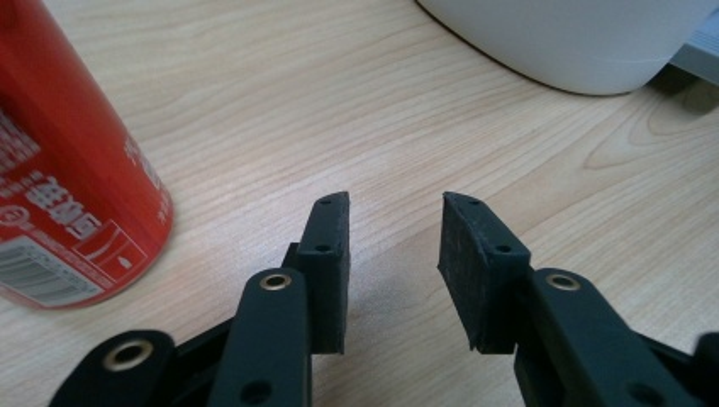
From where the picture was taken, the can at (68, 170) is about 8.8 cm away.
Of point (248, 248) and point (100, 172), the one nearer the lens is point (100, 172).
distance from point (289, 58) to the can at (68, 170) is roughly 13.5 cm
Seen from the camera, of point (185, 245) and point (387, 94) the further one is point (387, 94).
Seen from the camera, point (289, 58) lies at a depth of 19.8 cm.
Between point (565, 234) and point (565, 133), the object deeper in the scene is point (565, 133).
